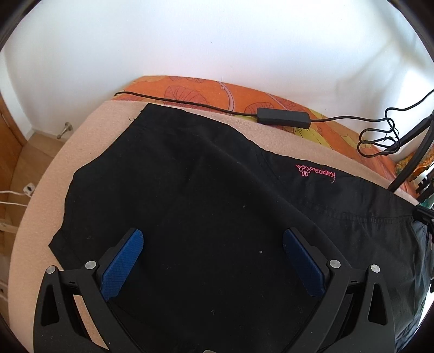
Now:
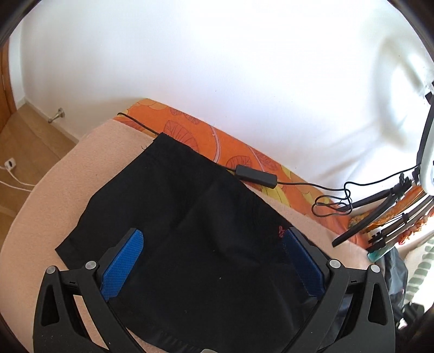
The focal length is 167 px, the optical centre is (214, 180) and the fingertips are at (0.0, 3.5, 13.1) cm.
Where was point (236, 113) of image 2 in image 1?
[241, 59]
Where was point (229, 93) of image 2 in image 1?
[226, 40]
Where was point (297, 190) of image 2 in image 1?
[334, 133]
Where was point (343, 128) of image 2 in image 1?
[361, 51]
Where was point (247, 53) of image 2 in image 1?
out of view
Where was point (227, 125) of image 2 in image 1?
[236, 77]
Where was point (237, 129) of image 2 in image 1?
[248, 79]
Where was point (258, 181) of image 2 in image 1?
[287, 122]
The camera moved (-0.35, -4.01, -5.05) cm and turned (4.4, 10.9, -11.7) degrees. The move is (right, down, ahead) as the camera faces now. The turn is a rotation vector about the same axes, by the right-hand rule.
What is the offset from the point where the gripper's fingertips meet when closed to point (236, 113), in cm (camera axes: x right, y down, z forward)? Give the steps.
In image 1: (241, 59)
Lens distortion: too large to triangulate
Depth ≈ 26.5 cm
Right of the camera ≈ 3.9 cm
Down from the camera ≈ -11.3 cm
From the fingertips = (right, down, depth) - fingertips = (3.9, -11.3, 26.5) - (0.0, 3.5, 13.1) = (3.9, -14.8, 13.4) cm
Is that point where the fingertips would close? no
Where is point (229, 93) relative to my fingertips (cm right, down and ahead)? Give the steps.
In image 1: (226, 40)
Lens distortion: too large to triangulate
Depth ≈ 24.3 cm
Right of the camera ≈ 2.5 cm
Down from the camera ≈ -13.9 cm
From the fingertips = (right, down, depth) - fingertips = (2.5, -13.9, 24.3) - (0.0, 3.5, 13.1) = (2.5, -17.4, 11.2) cm
Is that point where the fingertips would close? no
